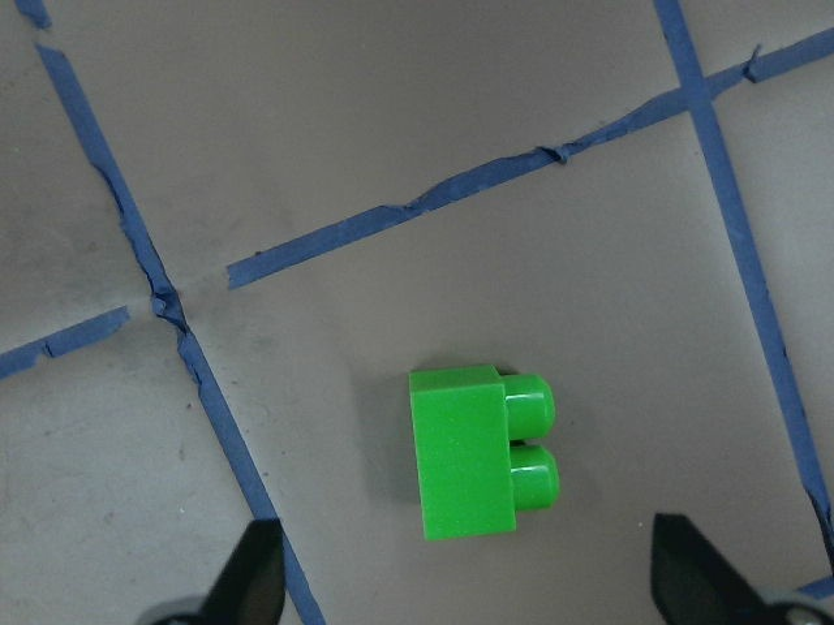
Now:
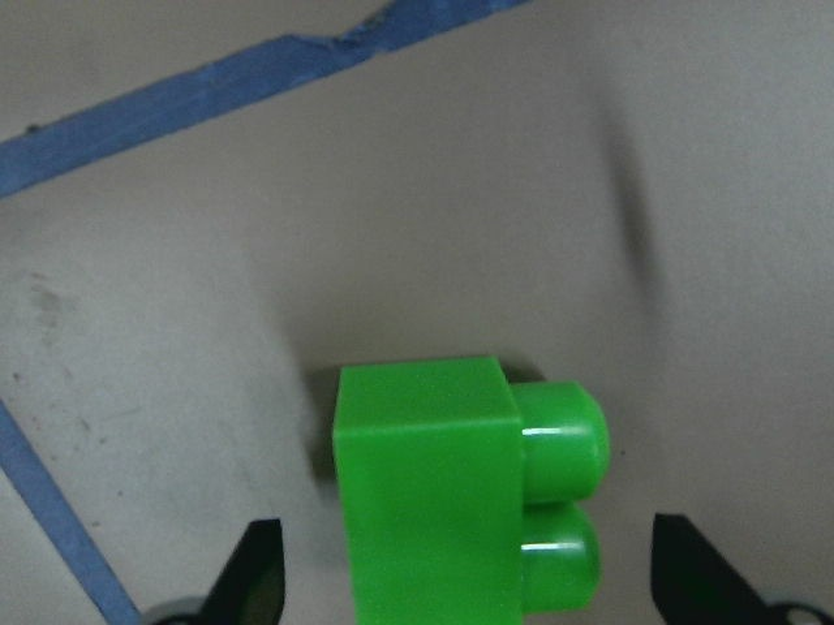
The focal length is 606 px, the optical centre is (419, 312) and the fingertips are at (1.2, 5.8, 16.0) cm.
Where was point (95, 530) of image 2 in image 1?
[266, 478]
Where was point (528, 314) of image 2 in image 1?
[508, 339]
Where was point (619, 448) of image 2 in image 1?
[569, 420]
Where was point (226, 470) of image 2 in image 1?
[341, 433]
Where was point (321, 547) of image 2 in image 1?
[395, 486]
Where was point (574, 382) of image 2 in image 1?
[535, 374]
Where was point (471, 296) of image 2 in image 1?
[477, 330]
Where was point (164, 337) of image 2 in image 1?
[315, 358]
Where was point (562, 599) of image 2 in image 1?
[538, 500]
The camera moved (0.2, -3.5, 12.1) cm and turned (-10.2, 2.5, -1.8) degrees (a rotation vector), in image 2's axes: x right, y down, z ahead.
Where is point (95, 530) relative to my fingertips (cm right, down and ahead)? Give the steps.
Same point in image 1: (266, 478)
Lens distortion: small
Corrected for the turn = (266, 478) rotated by (10.2, -2.5, 1.8) degrees = (239, 362)
Parallax in y = 362 − 530 = -168 px
Pixels from centre = 362 − 312 = 50 px
Depth = (focal length × move down − pixels from centre × move ahead) / parallax = (606 × (-3.5) − 50 × 12.1) / (-168) = (-2121 − 605) / (-168) = -2726 / (-168) = 16.2 cm
Right of the camera = (x − centre x) × depth / focal length = (95 − 419) × 16.2 / 606 = -8.7 cm
Down from the camera = (y − centre y) × depth / focal length = (530 − 312) × 16.2 / 606 = 5.8 cm
From the fingertips = (right, down, depth) − fingertips = (-8.7, 5.8, 16.2) − (1.2, 5.8, 16.0) = (-9.9, 0.0, 0.2) cm
Between the fingers? no
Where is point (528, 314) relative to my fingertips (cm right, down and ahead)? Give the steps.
Same point in image 1: (508, 339)
Lens distortion: small
Corrected for the turn = (508, 339) rotated by (10.2, -2.5, 1.8) degrees = (482, 233)
Parallax in y = 233 − 314 = -81 px
Pixels from centre = 233 − 312 = -79 px
Depth = (focal length × move down − pixels from centre × move ahead) / parallax = (606 × (-3.5) − (-79) × 12.1) / (-81) = (-2121 − (-955.9)) / (-81) = -1165.1 / (-81) = 14.4 cm
Right of the camera = (x − centre x) × depth / focal length = (528 − 419) × 14.4 / 606 = 2.6 cm
Down from the camera = (y − centre y) × depth / focal length = (314 − 312) × 14.4 / 606 = 0.0 cm
From the fingertips = (right, down, depth) − fingertips = (2.6, 0.0, 14.4) − (1.2, 5.8, 16.0) = (1.4, -5.8, -1.6) cm
Between the fingers? no
